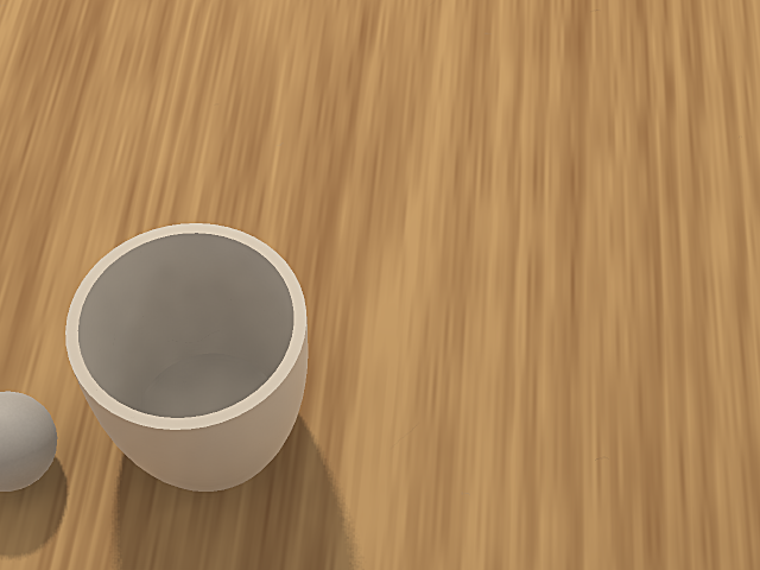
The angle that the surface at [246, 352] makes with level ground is 72°.
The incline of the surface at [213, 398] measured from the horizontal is 0°.
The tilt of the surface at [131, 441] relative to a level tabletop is 88°.
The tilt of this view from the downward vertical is 33°.
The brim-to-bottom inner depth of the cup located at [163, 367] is 49 millimetres.
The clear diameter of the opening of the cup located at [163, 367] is 51 millimetres.
